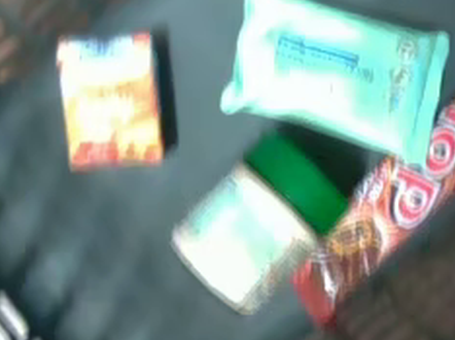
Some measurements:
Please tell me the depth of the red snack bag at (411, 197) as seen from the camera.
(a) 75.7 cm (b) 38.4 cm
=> (b)
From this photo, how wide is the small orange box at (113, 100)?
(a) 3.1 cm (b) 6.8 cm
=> (b)
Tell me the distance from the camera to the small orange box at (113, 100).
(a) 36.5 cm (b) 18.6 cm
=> (a)
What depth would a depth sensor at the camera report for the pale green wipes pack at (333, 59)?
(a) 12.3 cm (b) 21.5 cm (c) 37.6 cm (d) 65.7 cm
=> (c)
